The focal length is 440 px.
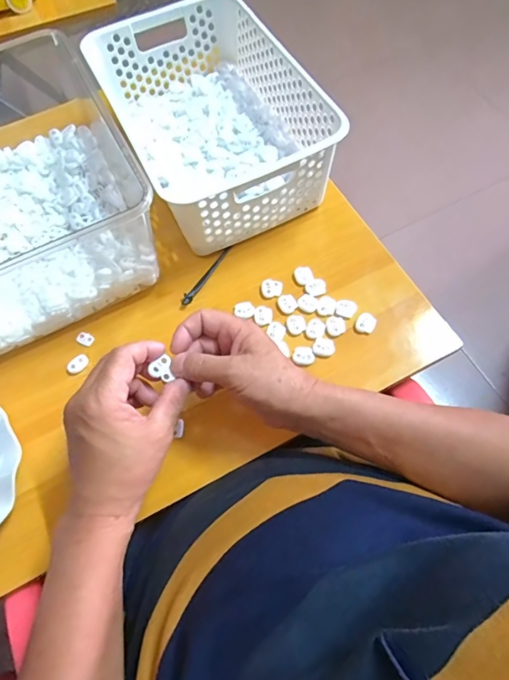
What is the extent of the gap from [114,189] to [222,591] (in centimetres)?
45.4

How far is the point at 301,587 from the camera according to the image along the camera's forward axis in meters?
0.27

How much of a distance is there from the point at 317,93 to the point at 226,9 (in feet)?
0.71

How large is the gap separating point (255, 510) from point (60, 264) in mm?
357

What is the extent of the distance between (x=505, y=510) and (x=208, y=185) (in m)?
0.44

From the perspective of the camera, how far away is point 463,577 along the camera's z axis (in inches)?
8.71

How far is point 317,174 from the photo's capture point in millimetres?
476

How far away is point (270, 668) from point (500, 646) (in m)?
0.12

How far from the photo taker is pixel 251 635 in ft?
0.84

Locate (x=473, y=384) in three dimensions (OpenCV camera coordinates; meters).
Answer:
(0.474, 0.096, 0.940)

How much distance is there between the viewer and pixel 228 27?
58.1 centimetres

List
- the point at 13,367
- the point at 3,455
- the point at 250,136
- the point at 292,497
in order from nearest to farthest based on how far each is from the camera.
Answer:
the point at 292,497 < the point at 3,455 < the point at 13,367 < the point at 250,136

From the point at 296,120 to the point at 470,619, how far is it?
1.684 ft

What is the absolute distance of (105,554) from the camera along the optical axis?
11.98 inches

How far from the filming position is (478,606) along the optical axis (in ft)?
0.66

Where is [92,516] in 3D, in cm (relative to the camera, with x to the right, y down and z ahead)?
(-11.3, 12.2, 30.7)

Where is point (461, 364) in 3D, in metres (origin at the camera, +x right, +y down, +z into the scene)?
(0.454, 0.054, 0.953)

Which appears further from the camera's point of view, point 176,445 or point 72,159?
point 72,159

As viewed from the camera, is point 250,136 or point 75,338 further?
point 250,136

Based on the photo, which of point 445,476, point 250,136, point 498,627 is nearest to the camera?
point 498,627

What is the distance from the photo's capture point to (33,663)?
277 millimetres

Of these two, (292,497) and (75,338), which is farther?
(75,338)

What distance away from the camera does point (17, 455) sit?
0.42 metres
